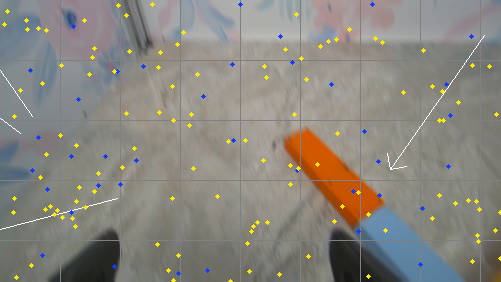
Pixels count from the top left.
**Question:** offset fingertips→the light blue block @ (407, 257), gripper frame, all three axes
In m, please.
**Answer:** right: 0.118 m, then down: 0.054 m, then forward: 0.025 m

